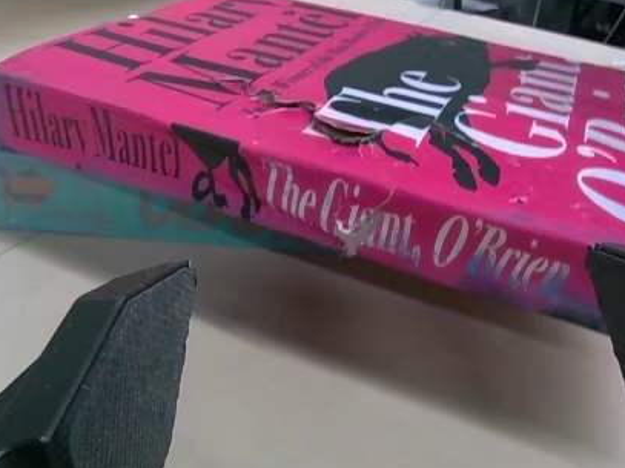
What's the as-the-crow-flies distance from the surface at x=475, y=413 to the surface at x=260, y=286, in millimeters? Estimated: 85 mm.
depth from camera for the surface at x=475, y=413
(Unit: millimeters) Somewhere near 176 mm.
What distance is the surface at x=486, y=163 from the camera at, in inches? Maybe 7.3 in.
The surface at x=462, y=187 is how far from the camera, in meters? It's about 0.170 m away.
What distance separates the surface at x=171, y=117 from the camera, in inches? It's about 7.4 in away.
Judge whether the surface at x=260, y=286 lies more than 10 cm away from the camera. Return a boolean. true
